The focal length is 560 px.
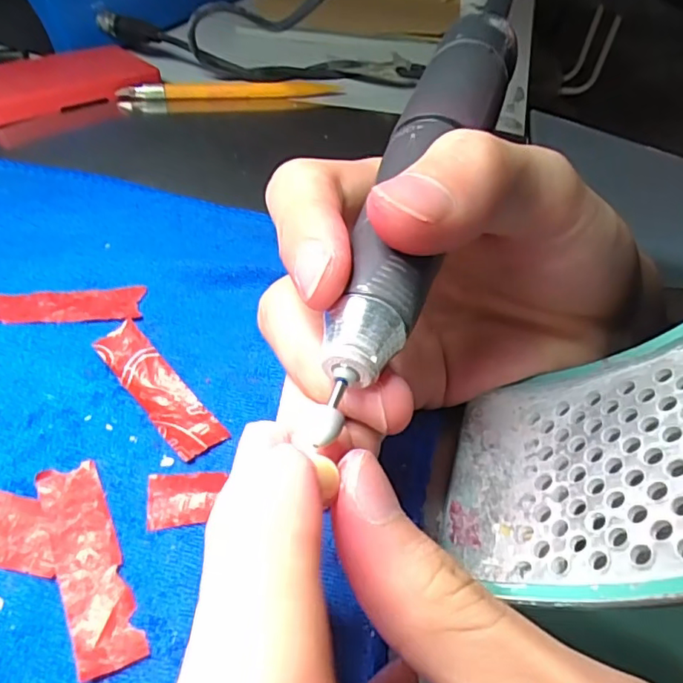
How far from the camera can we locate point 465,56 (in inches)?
6.91

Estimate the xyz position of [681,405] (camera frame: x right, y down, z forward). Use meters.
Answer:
(0.086, 0.016, 0.140)

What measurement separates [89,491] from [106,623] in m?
0.04

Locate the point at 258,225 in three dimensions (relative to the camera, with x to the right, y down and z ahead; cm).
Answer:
(-3.8, -5.4, 25.6)

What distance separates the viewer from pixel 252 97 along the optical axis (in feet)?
1.19

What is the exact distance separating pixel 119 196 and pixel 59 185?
33 millimetres

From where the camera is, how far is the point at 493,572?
0.481 feet

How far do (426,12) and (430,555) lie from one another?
532 mm

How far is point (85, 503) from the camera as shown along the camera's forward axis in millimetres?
157

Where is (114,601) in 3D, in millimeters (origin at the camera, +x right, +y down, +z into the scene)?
(-57, 66, 140)

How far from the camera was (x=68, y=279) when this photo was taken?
0.22 m

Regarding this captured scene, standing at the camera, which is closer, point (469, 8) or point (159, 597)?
point (159, 597)

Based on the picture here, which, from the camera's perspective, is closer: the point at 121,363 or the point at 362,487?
the point at 362,487

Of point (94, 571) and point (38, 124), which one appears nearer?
point (94, 571)

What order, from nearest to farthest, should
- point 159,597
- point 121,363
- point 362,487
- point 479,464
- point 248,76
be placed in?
point 362,487, point 159,597, point 479,464, point 121,363, point 248,76

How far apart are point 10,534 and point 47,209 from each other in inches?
6.34

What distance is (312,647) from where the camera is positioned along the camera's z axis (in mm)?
61

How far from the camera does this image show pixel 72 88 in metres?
0.34

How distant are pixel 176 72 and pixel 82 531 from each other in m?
0.36

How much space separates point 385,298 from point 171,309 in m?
0.12

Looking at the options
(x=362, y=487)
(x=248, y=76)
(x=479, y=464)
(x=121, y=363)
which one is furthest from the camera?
(x=248, y=76)

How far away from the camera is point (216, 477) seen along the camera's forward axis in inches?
6.51

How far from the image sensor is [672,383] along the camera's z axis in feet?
0.48
